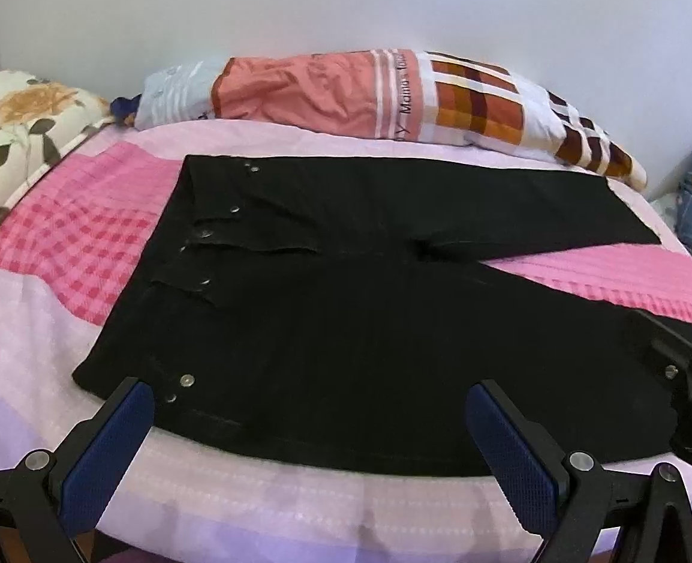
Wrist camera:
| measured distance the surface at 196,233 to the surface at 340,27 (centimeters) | 50.8 |
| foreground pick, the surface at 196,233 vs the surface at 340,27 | surface at 196,233 |
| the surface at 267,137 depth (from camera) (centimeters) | 54.0 |
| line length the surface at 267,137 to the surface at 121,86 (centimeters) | 45.0 |
